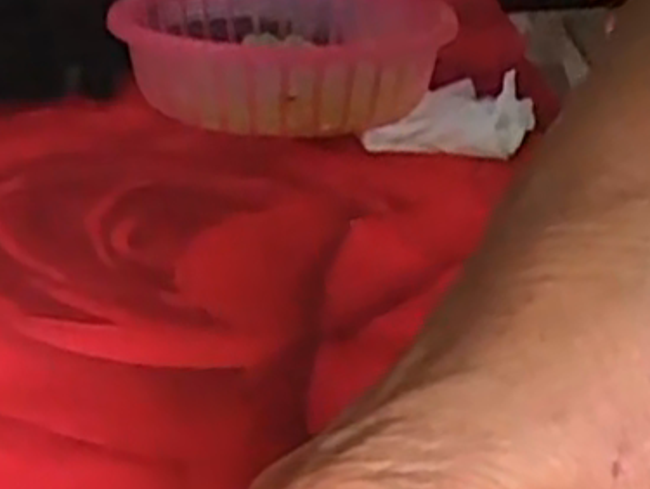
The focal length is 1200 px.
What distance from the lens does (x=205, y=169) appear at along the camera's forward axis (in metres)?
0.52

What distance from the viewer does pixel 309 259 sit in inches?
17.44

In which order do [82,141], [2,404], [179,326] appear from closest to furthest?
[2,404] → [179,326] → [82,141]

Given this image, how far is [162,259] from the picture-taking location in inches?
17.32

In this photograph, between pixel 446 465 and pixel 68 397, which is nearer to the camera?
pixel 446 465

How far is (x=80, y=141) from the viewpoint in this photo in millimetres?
539

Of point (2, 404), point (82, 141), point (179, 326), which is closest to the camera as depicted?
point (2, 404)

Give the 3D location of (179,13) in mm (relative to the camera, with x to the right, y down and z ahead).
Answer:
(-80, -127, 656)

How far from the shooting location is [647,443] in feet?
0.60

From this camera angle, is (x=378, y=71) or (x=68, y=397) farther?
(x=378, y=71)

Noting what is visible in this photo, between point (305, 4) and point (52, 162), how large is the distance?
8.98 inches

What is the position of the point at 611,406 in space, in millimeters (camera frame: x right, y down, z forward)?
(43, 25, 183)

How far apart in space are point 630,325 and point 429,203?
0.31m

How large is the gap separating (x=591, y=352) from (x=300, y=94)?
36.6cm

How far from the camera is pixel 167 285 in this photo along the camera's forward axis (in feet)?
1.38

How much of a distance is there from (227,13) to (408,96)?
13.7 centimetres

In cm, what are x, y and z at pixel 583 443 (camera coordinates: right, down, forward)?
(3.9, 3.0, 18.2)

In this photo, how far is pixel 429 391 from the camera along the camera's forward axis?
0.619 feet

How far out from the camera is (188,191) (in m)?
0.50

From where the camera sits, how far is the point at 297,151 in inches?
21.67

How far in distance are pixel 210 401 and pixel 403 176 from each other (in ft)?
0.72

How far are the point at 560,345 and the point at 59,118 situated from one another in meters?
0.41

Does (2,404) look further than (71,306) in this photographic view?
No
